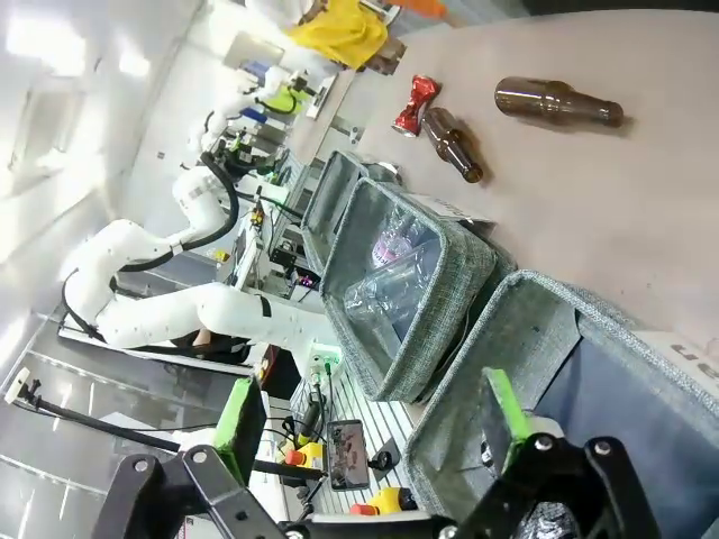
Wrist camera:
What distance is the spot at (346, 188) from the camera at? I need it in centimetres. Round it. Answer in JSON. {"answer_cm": 96}
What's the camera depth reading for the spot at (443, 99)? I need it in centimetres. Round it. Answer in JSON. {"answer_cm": 71}
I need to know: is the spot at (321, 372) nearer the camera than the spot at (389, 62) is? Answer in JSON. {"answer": true}
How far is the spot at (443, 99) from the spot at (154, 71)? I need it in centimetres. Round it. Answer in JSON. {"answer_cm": 415}
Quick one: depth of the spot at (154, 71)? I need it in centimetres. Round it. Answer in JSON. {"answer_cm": 358}
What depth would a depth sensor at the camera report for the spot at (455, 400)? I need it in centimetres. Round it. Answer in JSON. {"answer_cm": 36}
